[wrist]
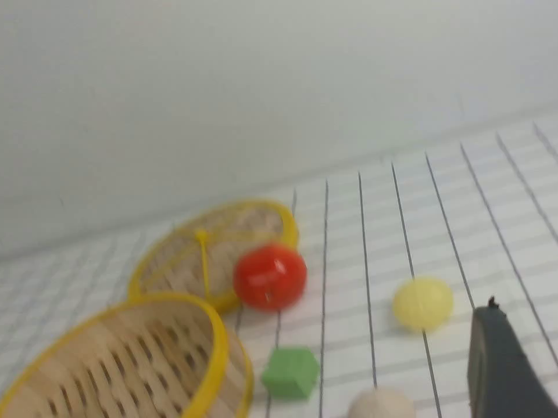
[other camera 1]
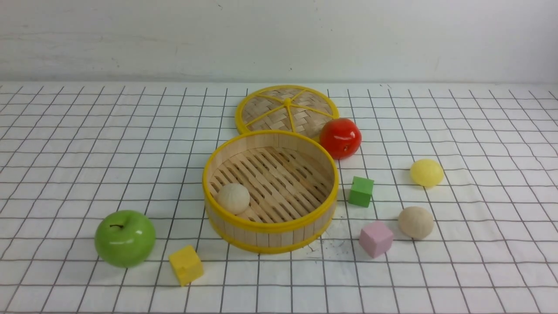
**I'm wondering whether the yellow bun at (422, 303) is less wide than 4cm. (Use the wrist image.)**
no

